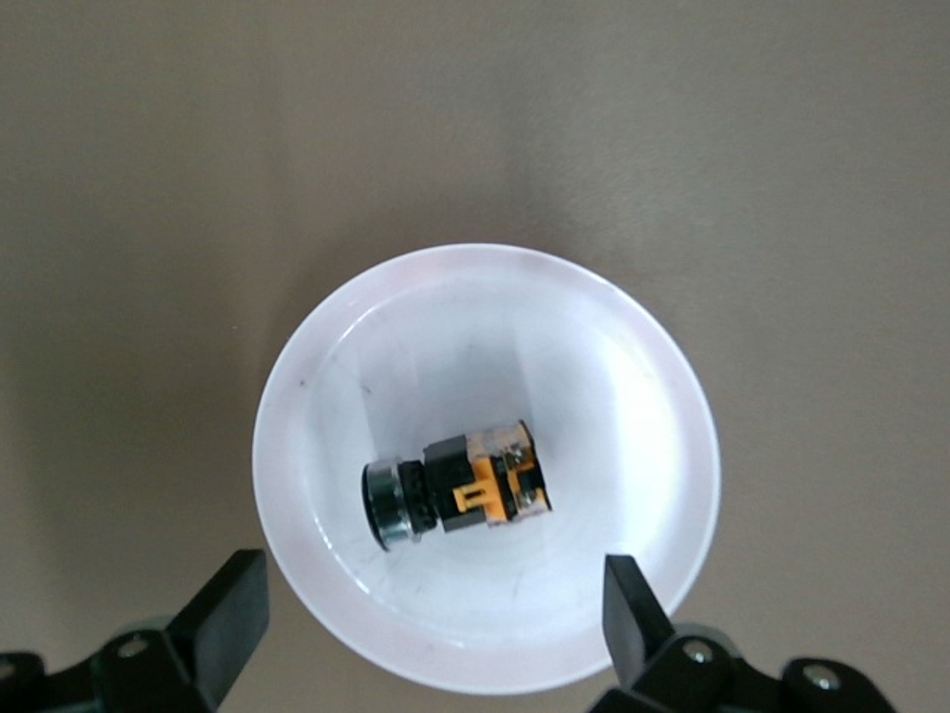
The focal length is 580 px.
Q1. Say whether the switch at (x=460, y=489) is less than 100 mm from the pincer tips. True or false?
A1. True.

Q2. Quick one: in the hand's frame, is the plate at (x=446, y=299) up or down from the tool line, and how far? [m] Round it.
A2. You'd move 0.08 m up.

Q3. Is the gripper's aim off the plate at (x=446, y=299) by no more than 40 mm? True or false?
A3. False.

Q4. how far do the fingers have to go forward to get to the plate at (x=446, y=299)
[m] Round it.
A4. Around 0.08 m forward.

